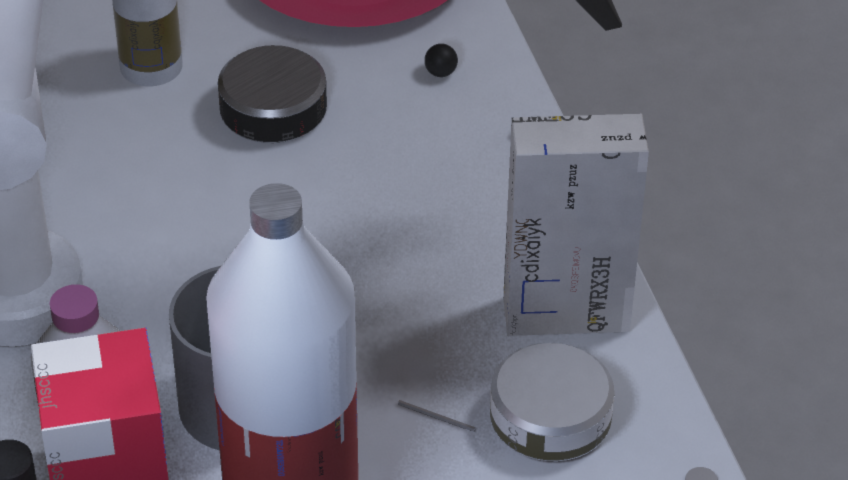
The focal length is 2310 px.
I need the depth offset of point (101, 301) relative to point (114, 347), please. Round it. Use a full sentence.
Measured from the camera, point (101, 301) sits behind point (114, 347) by 30 centimetres.
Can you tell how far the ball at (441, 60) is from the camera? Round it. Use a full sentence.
The camera is separated from the ball at (441, 60) by 185 centimetres.
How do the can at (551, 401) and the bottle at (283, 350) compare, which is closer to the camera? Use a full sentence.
Checking the can at (551, 401) against the bottle at (283, 350), the one with less depth is the bottle.
